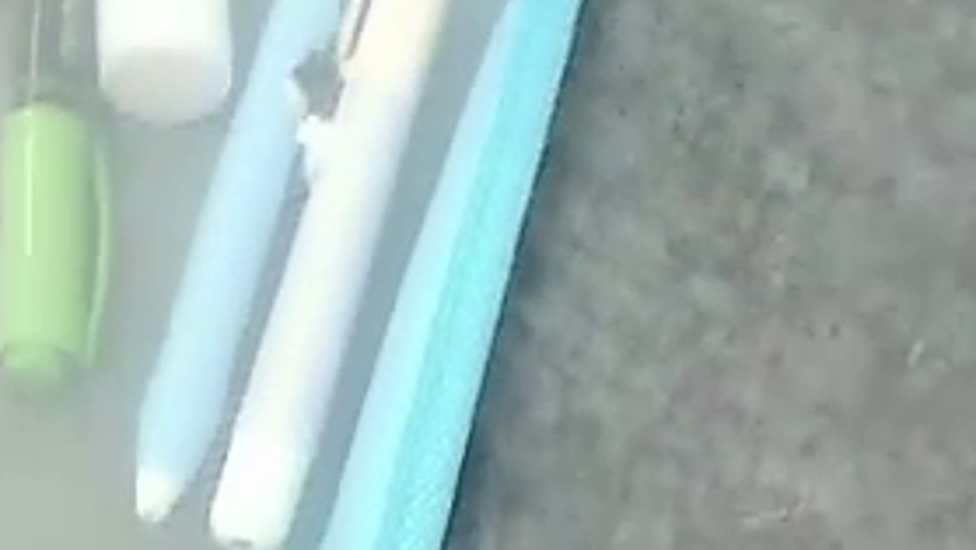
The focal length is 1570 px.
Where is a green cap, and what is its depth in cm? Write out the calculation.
Pixel: (50, 267)
Edges: (0, 241), (105, 246)
Apparent size = √((105 − 0)² + (246 − 241)²) = 105 px
Physical size ≈ 1.5 cm
Depth = focal length × physical size ÷ apparent size = 1570 × 1.5 ÷ 105 = 22.4 cm
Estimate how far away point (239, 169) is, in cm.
24.9
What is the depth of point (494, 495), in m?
0.23
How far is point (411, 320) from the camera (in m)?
0.24
